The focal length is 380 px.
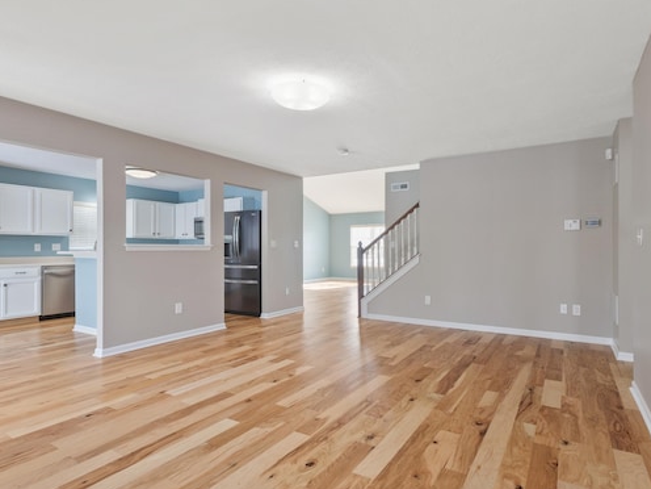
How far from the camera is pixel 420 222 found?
5341mm

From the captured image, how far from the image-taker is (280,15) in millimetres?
2104

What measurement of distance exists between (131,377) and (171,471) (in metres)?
1.66

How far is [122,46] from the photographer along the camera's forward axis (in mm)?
2459

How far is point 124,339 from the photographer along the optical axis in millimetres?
4127

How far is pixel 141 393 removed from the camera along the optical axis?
2.89 metres

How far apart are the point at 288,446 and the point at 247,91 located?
2581 mm

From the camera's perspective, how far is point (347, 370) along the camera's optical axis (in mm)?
3350

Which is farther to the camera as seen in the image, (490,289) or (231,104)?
(490,289)

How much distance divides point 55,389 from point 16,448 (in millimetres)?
976

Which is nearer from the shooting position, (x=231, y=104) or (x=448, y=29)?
(x=448, y=29)

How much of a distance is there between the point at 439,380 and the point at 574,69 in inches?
99.9

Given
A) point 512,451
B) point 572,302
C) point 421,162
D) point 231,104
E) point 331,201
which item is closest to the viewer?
point 512,451

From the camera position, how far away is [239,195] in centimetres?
718

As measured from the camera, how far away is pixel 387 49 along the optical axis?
2.41 m

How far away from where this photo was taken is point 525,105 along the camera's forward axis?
330 cm

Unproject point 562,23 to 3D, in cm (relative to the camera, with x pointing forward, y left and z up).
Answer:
(208, -134, 125)

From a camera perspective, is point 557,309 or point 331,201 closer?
point 557,309

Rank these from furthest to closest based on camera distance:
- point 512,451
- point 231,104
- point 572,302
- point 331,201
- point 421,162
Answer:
point 331,201 → point 421,162 → point 572,302 → point 231,104 → point 512,451

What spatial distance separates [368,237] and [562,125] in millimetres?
9237

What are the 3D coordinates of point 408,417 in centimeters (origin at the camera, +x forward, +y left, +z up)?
(238, -54, -110)

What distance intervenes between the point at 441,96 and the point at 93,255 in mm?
4519

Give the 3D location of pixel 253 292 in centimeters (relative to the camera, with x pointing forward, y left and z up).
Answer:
(614, 113, -77)
